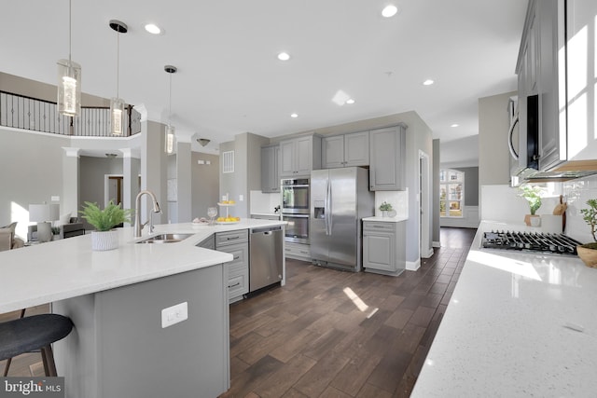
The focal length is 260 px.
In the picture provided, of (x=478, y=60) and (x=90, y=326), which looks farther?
(x=478, y=60)

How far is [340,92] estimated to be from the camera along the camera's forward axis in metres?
3.58

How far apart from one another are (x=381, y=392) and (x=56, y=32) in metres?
3.74

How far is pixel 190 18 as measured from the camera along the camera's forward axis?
2.07m

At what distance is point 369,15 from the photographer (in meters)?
2.05

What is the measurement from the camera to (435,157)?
19.8 feet

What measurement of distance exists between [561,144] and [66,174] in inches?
379

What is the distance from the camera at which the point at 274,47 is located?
8.17 ft

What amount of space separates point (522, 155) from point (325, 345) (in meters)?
1.87

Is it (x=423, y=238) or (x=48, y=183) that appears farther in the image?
(x=48, y=183)

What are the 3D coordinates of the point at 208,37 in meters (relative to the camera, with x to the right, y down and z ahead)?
(-0.81, -1.46, 2.33)

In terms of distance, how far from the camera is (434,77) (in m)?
3.12

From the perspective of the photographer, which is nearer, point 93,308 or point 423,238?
point 93,308

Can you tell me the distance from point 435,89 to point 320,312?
10.5 ft

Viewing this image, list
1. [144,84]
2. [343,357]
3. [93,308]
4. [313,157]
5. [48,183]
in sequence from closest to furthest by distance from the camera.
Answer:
1. [93,308]
2. [343,357]
3. [144,84]
4. [313,157]
5. [48,183]

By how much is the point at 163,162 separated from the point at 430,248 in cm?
551

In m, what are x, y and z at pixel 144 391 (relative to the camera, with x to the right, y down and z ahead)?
(-0.73, 0.91, 1.22)

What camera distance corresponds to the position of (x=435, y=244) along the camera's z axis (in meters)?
6.14

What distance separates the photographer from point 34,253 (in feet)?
5.01

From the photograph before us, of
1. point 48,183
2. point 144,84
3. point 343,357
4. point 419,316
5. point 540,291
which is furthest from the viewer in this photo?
point 48,183

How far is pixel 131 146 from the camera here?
6707mm

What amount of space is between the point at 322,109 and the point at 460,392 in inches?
166

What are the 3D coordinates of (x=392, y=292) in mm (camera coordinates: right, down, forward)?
(1186, 1180, 3266)
